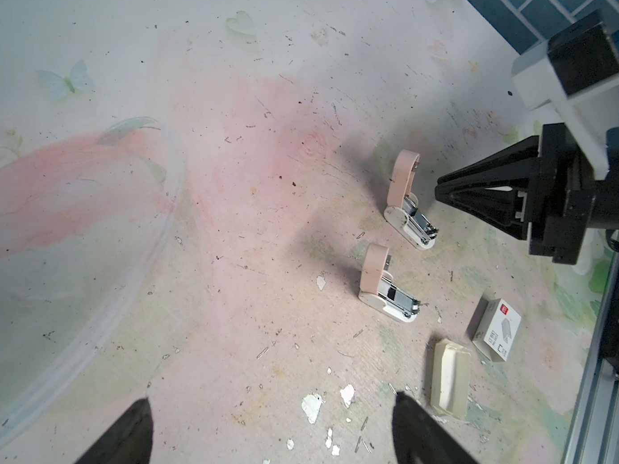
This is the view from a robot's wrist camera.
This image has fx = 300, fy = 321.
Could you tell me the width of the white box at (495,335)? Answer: A gripper closing on the white box at (495,335) needs an opening of about 39 millimeters.
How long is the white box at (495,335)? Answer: The span of the white box at (495,335) along its longest direction is 59 millimeters.
